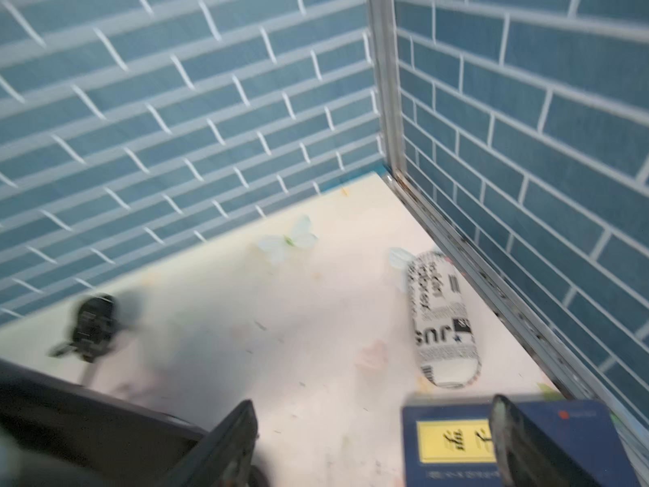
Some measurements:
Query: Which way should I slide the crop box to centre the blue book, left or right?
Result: Right.
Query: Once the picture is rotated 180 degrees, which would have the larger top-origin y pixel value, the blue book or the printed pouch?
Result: The printed pouch.
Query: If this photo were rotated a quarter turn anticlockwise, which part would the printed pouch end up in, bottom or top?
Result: Top.
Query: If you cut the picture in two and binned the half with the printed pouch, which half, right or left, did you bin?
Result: Right.
